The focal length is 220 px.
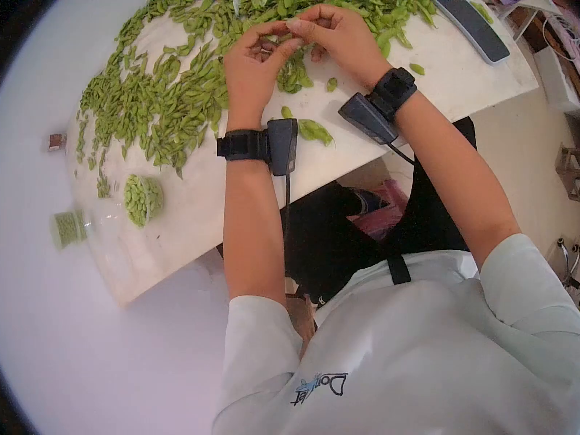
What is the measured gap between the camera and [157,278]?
42.7 cm

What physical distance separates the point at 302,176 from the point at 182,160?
0.205 metres

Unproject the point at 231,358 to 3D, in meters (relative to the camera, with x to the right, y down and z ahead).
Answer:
(-0.067, 0.152, 0.203)

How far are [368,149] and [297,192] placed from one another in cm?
11.2

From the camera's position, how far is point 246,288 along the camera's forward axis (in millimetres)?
282

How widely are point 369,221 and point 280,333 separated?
435mm

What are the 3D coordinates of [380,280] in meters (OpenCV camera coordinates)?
(0.158, 0.110, 0.356)

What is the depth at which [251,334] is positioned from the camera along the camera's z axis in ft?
0.738

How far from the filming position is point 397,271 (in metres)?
0.348

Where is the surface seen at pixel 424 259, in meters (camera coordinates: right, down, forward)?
(0.245, 0.075, 0.351)

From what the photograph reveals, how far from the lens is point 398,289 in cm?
30.8

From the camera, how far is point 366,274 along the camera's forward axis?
1.297 feet

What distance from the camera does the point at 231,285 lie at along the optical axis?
285 millimetres

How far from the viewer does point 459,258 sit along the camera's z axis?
1.051 feet

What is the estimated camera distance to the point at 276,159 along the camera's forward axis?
0.263m
